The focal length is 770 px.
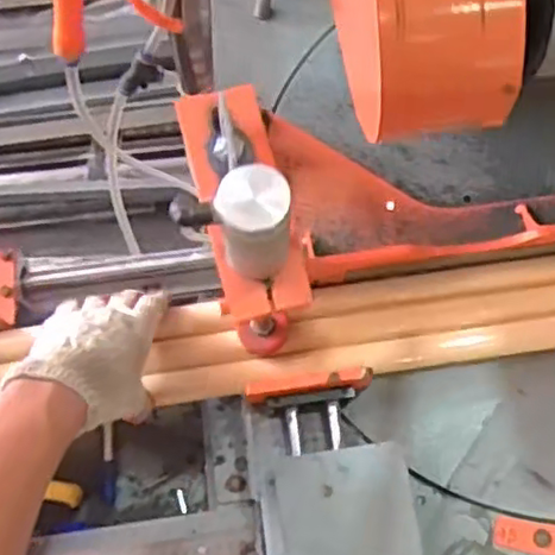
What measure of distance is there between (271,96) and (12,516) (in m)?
0.472

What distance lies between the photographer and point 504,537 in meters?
0.623

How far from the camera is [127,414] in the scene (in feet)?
1.905

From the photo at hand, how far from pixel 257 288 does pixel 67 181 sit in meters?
1.133

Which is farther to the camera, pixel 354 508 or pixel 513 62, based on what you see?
pixel 354 508

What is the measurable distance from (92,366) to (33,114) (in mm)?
1035

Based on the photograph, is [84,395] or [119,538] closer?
[84,395]

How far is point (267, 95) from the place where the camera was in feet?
2.461

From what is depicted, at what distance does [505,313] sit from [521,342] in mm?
29

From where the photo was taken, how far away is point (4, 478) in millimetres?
419

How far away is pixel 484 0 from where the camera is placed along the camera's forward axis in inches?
12.35

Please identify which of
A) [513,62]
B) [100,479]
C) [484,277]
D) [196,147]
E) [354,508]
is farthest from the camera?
[100,479]

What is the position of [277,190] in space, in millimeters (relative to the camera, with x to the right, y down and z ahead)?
(0, -43, 381)

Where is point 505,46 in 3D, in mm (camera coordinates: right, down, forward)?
(98, -99, 323)

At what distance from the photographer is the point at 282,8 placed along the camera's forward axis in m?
0.780

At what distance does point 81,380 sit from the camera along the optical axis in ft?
1.661

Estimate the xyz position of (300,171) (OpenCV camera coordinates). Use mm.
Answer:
(21, -99, 712)

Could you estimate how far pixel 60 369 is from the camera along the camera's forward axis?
50.5cm

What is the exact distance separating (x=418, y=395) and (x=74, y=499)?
32.3 centimetres

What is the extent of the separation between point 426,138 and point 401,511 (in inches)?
13.58

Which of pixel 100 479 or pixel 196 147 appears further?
pixel 100 479

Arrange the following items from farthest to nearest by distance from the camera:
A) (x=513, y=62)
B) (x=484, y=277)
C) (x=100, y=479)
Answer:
(x=100, y=479) > (x=484, y=277) > (x=513, y=62)

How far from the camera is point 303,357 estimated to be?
655mm
